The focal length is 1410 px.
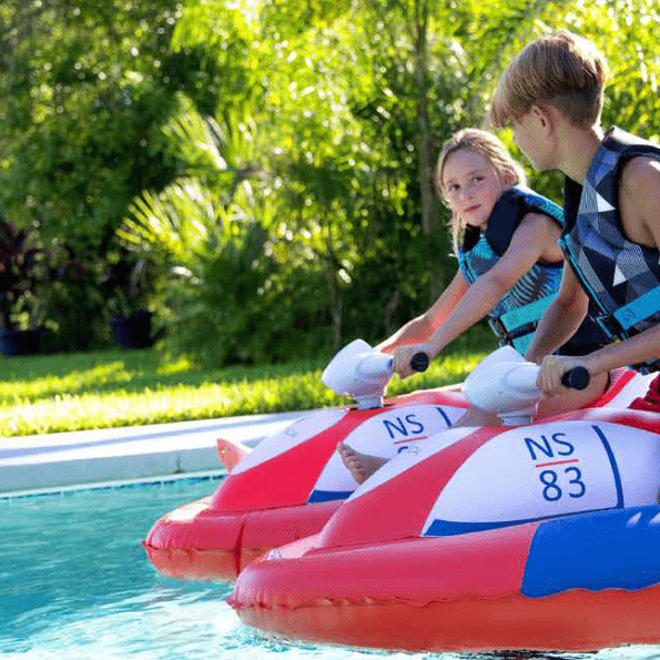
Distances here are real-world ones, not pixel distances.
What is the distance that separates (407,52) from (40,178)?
6.13 metres

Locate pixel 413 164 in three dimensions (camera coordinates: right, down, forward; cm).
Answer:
(74, -147, 1248)

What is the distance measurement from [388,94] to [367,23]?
74 cm

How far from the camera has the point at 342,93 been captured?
12274 mm

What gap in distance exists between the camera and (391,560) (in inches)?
144

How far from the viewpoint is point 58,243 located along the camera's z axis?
17457 mm

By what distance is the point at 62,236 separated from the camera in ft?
55.9

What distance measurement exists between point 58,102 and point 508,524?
582 inches

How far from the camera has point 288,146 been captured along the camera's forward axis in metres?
12.2

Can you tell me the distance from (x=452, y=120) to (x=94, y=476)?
6.24 metres

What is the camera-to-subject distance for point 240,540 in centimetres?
465

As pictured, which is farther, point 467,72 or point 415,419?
point 467,72

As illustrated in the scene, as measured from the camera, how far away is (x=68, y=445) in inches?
294

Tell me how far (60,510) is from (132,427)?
67.4 inches

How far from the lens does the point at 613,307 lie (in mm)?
3593

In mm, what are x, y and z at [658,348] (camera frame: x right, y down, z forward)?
(782, 45, 3359)

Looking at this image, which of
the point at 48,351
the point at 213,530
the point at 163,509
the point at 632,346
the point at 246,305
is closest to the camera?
the point at 632,346

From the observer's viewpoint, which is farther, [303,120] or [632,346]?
[303,120]

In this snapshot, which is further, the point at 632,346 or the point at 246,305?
the point at 246,305

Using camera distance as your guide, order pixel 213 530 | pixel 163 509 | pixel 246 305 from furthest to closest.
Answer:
pixel 246 305
pixel 163 509
pixel 213 530

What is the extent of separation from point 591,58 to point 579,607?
54.1 inches

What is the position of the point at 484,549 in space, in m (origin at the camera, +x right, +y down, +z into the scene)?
(0.39, 0.56, 3.59)

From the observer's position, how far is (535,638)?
360 centimetres
